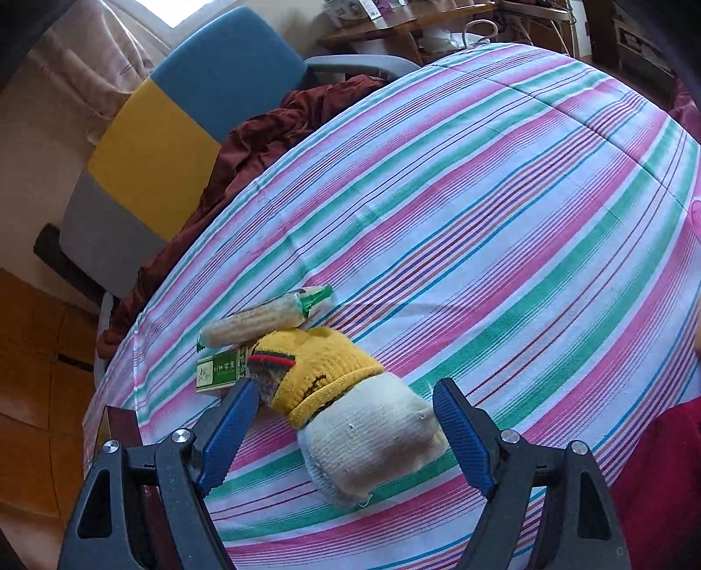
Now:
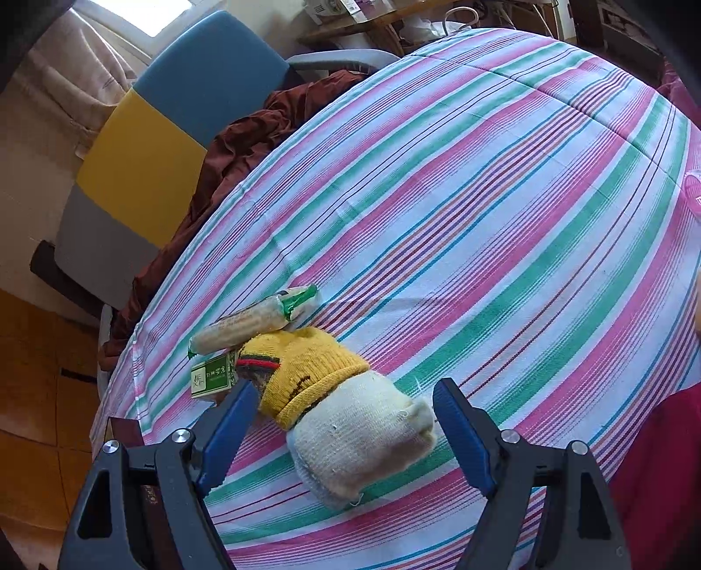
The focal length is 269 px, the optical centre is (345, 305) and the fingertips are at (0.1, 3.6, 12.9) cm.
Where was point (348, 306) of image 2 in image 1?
[364, 309]
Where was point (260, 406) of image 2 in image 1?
[272, 403]
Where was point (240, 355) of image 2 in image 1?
[254, 351]
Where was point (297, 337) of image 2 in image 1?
[311, 336]
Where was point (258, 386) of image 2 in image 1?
[271, 383]
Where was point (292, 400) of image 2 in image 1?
[306, 399]
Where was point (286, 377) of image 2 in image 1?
[301, 375]
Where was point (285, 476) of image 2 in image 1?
[289, 475]
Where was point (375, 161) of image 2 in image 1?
[395, 167]
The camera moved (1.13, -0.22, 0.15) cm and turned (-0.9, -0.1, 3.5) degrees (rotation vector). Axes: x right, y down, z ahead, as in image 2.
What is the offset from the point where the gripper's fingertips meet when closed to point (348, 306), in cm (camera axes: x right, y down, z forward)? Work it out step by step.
In image 1: (364, 309)
Lens distortion: small
Corrected for the turn = (364, 309) rotated by (0.9, 0.1, -3.5) degrees = (365, 304)
Parallax in x = 365 − 348 = 17 px
Pixels from centre = 365 − 345 = 20 px
Depth = (focal length × move right − pixels from centre × move ahead) / parallax = (269 × 1.13 − 20 × 0.15) / 17 = (303.97 − 3) / 17 = 300.97 / 17 = 17.7 cm
Right of the camera = (x − centre x) × depth / focal length = (348 − 345) × 17.7 / 269 = 0.2 cm
Down from the camera = (y − centre y) × depth / focal length = (306 − 305) × 17.7 / 269 = 0.1 cm
From the fingertips = (right, down, depth) − fingertips = (0.2, 0.1, 17.7) − (0.1, 3.6, 12.9) = (0.1, -3.5, 4.8) cm
Is that point where the fingertips would close? no
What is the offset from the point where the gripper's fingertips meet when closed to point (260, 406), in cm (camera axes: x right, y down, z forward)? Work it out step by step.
In image 1: (272, 403)
Lens distortion: too large to triangulate
Estimated depth ≈ 14.6 cm
Right of the camera ≈ -5.0 cm
Down from the camera ≈ 6.0 cm
From the fingertips = (right, down, depth) − fingertips = (-5.0, 6.0, 14.6) − (0.1, 3.6, 12.9) = (-5.1, 2.4, 1.7) cm
Is that point where the fingertips would close? no
